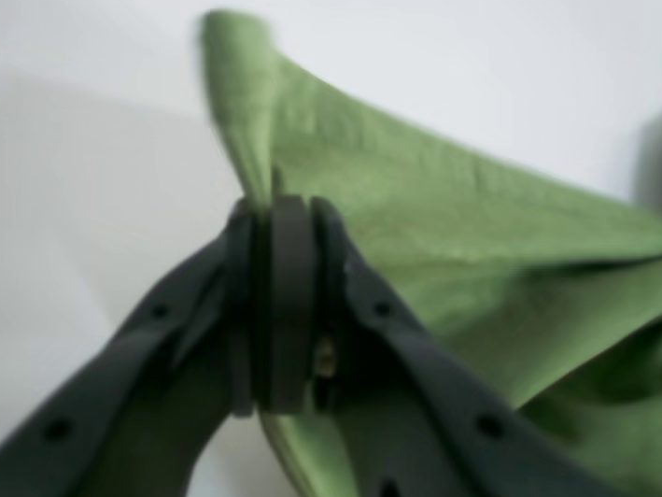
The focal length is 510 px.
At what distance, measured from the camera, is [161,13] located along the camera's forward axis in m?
0.194

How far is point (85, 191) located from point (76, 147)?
0.056ft

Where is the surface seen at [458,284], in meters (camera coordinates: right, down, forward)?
(0.043, 0.012, 0.178)

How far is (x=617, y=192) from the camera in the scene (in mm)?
223

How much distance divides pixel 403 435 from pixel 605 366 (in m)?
0.147

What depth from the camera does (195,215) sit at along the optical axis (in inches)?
7.29

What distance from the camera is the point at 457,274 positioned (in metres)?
0.177

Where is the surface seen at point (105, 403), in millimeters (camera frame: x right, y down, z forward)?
(-29, 20, 63)

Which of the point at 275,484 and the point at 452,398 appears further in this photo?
the point at 275,484

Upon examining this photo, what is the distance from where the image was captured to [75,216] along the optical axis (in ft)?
0.576

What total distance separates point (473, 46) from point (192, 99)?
4.71 inches

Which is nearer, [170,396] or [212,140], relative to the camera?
[170,396]

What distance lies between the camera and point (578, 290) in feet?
0.607

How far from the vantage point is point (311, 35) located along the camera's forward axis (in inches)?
8.14

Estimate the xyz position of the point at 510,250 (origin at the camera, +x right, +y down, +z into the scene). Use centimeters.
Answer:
(6.0, 0.1, 18.0)

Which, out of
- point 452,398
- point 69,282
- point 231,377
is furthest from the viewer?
point 69,282

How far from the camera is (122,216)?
0.589 ft

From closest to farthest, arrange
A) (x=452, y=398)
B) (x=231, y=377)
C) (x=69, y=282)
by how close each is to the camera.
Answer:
(x=452, y=398), (x=231, y=377), (x=69, y=282)

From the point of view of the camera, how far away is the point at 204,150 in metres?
0.190

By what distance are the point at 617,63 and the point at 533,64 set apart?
0.039m

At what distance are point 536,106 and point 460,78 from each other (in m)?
0.034

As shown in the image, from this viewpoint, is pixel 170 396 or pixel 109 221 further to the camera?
pixel 109 221

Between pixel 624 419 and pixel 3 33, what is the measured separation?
0.855 ft
